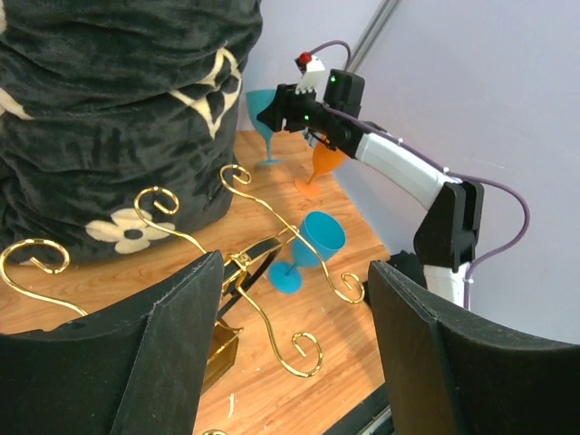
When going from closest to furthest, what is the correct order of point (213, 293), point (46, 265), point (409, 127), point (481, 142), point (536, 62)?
point (213, 293), point (46, 265), point (536, 62), point (481, 142), point (409, 127)

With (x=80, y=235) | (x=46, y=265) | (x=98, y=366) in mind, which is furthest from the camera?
(x=46, y=265)

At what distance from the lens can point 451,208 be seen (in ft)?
1.63

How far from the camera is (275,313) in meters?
0.67

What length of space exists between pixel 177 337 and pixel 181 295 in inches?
0.44

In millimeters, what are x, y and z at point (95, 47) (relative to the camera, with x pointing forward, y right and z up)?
(344, -197, 170)

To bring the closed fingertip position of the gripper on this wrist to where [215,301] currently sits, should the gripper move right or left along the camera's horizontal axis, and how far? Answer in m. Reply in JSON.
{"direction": "left", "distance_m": 0.031}

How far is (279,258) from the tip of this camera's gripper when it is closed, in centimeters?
60.4

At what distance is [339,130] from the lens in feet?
2.11

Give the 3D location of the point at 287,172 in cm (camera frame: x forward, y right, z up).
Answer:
(93.9, -2.1, 12.7)

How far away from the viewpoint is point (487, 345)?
0.06 m

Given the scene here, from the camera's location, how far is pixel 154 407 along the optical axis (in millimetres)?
82

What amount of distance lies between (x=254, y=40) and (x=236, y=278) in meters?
0.34

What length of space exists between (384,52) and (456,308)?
0.94 m

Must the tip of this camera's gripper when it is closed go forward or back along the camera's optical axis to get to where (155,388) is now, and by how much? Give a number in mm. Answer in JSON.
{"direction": "back", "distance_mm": 67}

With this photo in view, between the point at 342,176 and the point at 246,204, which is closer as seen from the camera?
the point at 246,204

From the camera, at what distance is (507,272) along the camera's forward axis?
77.2 centimetres

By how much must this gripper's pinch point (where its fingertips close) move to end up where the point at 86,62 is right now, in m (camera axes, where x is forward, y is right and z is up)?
(0.203, -0.210, 0.178)

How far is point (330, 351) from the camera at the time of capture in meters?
0.67

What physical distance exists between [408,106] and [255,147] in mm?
403

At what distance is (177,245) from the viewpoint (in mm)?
663

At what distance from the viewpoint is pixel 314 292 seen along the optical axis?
0.74 meters

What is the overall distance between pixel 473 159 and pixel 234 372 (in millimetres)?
660

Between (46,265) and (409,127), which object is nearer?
(46,265)

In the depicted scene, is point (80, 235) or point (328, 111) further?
point (328, 111)

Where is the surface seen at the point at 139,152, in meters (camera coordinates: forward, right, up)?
(0.432, -0.192, 0.084)

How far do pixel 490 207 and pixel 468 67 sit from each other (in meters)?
0.31
